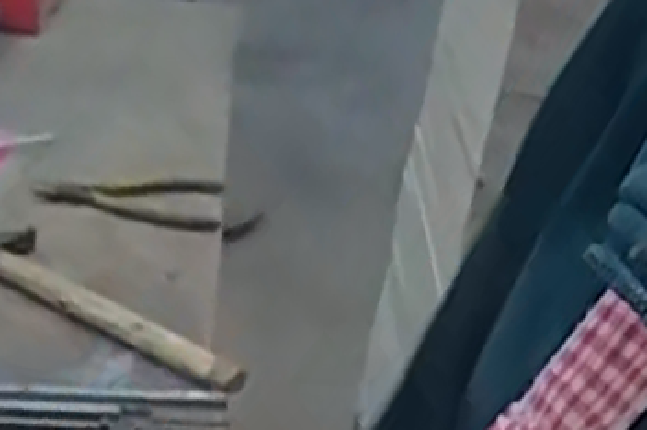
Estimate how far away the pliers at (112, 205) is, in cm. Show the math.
Edge pixels: (33, 189), (223, 189)
Real span parallel to the image plane ~ 15.0 cm
Span in the image = 223 - 33 = 190 px
Focal length ~ 1280 px
Distance from the camera = focal length * real span / span in the image = 1280 * 15.0 / 190 = 101.1 cm
